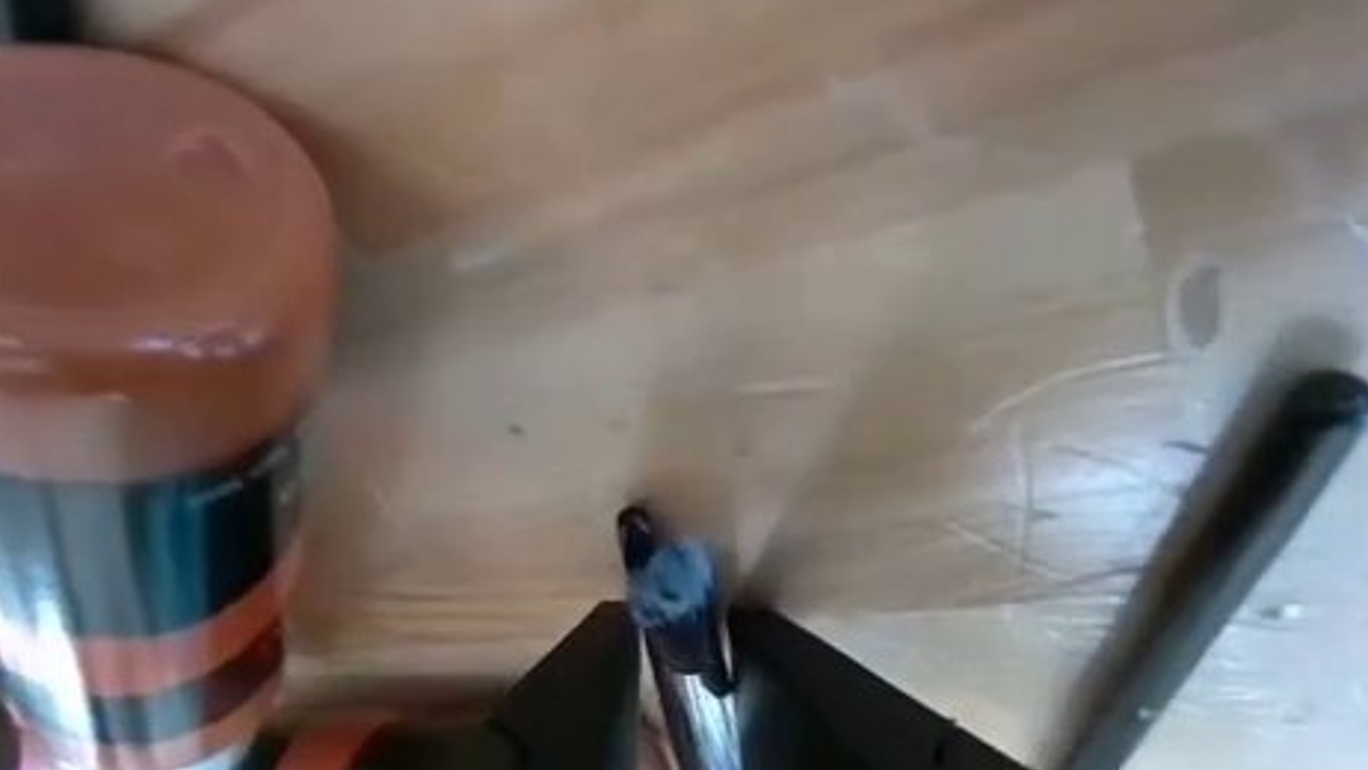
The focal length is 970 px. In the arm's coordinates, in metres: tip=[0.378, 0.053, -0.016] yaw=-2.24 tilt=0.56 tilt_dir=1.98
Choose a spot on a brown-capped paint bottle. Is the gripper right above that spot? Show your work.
Brown-capped paint bottle: at (96, 386)
Going straight down, the gripper lands at: (691, 642)
Error right in the image: about -0.036 m
Error up in the image: about 0.053 m
Image right, in the arm's axes = (cos(yaw), sin(yaw)) = (cos(-2.24), sin(-2.24)) = (-0.620, -0.784)
Image up, in the arm's axes = (-sin(yaw), cos(yaw)) = (0.784, -0.620)
Move = error right * image right + error up * image up = -0.036 * (-0.620, -0.784) + 0.053 * (0.784, -0.620) = (0.064, -0.005) m
New position = tip + move = (0.378, 0.053) + (0.064, -0.005) = (0.442, 0.048) m
Length of the move = sqrt(0.064^2 + (-0.005)^2) = 0.064 m
Lined up (within 0.02 m)? 0.064 >= 0.02, so no
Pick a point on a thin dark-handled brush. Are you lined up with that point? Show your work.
Thin dark-handled brush: at (682, 629)
Going straight down, the gripper lands at: (691, 642)
Error right in the image: about 0.000 m
Error up in the image: about 0.005 m
Image right, in the arm's axes = (cos(yaw), sin(yaw)) = (cos(-2.24), sin(-2.24)) = (-0.620, -0.784)
Image up, in the arm's axes = (-sin(yaw), cos(yaw)) = (0.784, -0.620)
Move = error right * image right + error up * image up = 0.000 * (-0.620, -0.784) + 0.005 * (0.784, -0.620) = (0.004, -0.003) m
New position = tip + move = (0.378, 0.053) + (0.004, -0.003) = (0.382, 0.050) m
Length of the move = sqrt(0.004^2 + (-0.003)^2) = 0.005 m
Lined up (within 0.02 m)? 0.005 < 0.02, so yes
